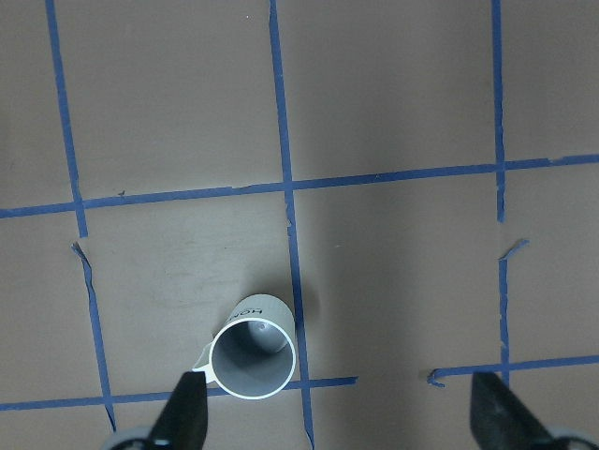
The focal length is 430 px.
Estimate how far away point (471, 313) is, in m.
0.510
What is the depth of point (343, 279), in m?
0.505
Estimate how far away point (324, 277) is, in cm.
50.5
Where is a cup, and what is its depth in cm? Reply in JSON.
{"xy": [248, 358], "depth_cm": 49.9}
